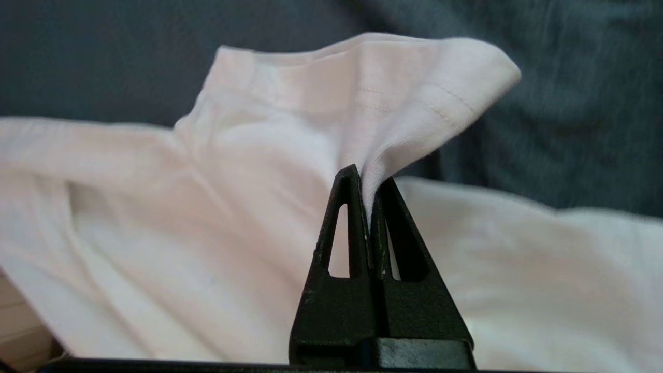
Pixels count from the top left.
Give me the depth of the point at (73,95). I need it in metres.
About 0.322 metres
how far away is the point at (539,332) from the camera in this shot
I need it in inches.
About 4.8 inches
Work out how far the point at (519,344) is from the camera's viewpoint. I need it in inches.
About 4.8 inches
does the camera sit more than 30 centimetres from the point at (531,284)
No
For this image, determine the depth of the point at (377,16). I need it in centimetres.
About 17.4 centimetres
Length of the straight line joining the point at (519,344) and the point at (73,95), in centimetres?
About 40.9 centimetres
